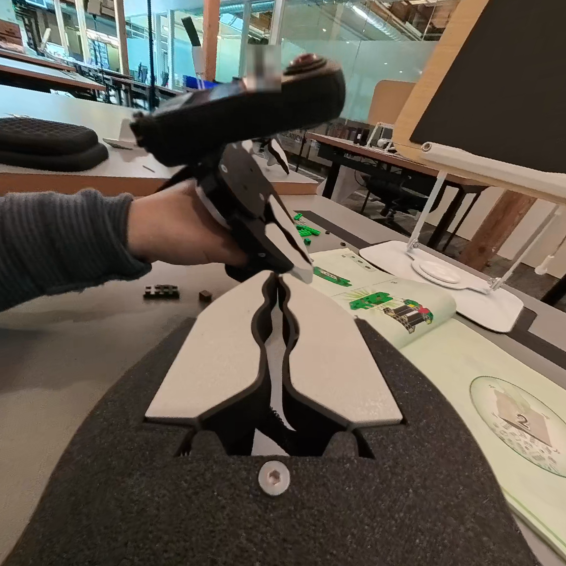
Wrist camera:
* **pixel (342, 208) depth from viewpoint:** 675 millimeters
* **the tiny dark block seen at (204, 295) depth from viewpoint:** 256 millimeters
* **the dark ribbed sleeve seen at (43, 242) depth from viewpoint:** 168 millimeters
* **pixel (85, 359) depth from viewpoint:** 180 millimeters
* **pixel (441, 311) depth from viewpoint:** 306 millimeters
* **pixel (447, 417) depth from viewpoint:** 63 millimeters
